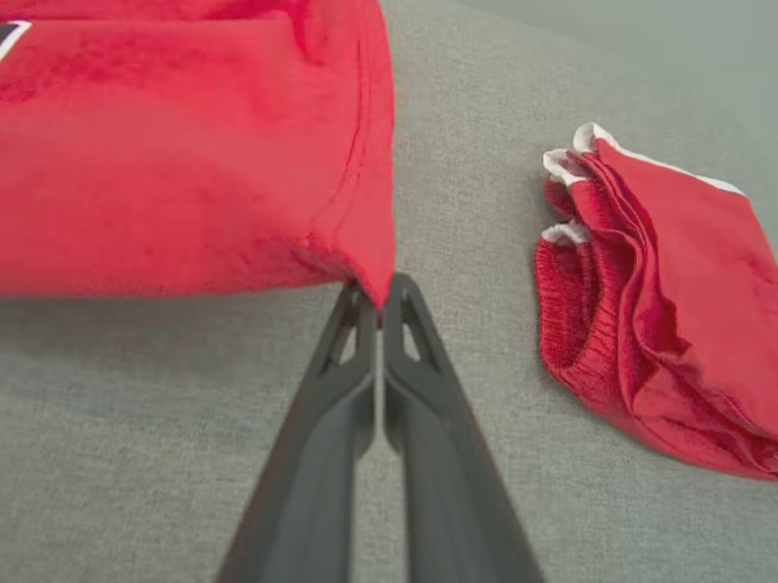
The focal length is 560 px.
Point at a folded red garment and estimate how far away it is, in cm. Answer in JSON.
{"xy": [675, 292], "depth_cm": 24.6}
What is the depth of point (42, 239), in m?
0.159
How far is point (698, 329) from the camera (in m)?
0.245
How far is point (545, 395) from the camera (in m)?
0.266
